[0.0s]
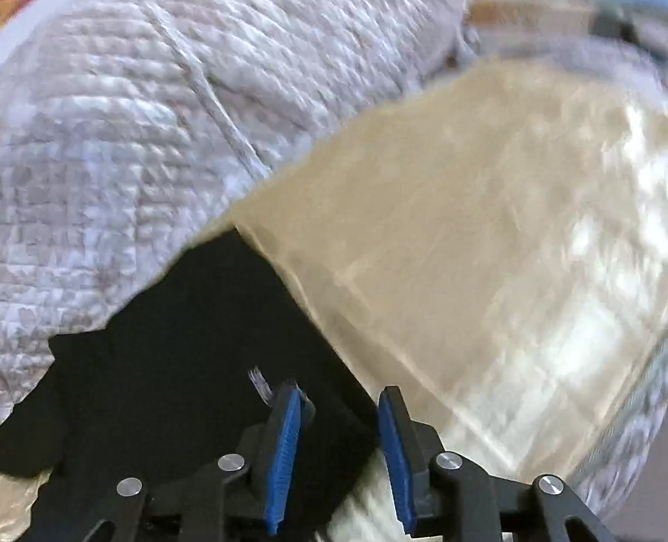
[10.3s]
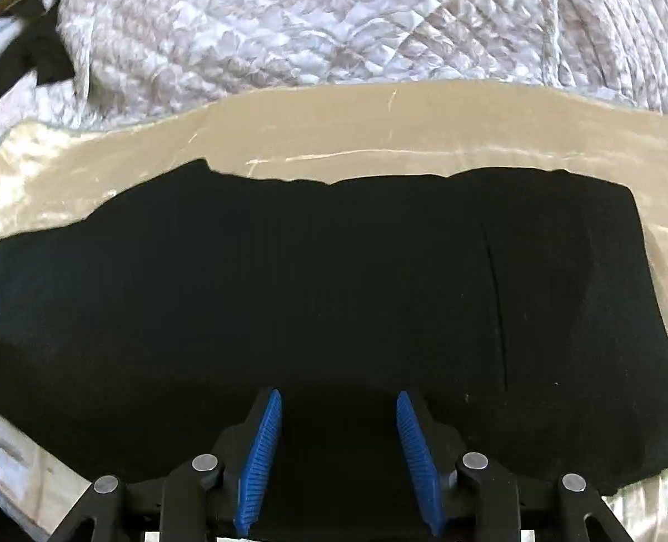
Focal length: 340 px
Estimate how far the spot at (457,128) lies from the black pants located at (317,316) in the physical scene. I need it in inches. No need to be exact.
9 inches
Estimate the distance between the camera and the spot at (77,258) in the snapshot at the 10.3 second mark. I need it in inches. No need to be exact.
9 inches
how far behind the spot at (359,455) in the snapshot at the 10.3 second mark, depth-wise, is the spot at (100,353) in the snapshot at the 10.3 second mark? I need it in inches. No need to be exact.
2 inches
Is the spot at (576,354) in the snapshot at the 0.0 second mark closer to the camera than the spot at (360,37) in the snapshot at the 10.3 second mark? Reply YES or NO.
YES
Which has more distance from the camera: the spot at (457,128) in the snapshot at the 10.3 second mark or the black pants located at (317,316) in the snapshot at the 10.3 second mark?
the spot at (457,128) in the snapshot at the 10.3 second mark
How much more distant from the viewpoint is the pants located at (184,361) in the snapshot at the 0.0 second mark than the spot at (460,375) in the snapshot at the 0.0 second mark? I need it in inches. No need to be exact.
3 inches
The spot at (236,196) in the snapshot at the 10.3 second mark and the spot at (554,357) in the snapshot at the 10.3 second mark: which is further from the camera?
the spot at (236,196) in the snapshot at the 10.3 second mark
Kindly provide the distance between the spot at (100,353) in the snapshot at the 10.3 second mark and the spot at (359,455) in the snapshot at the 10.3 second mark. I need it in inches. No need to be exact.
6 inches
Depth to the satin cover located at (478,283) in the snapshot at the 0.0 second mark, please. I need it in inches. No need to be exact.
8 inches
